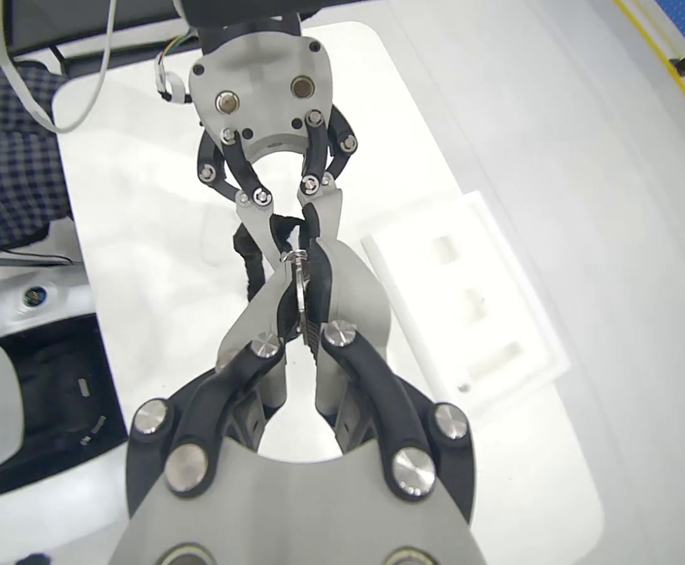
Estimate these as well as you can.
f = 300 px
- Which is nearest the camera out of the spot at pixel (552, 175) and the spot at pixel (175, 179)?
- The spot at pixel (175, 179)
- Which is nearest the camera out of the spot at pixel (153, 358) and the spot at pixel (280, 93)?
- The spot at pixel (280, 93)
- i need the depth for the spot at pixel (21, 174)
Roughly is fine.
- 413 millimetres
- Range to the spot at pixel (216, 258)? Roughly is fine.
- 424 millimetres
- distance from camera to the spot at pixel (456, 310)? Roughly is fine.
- 464 millimetres
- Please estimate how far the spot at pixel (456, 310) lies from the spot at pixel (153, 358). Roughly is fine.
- 435 millimetres
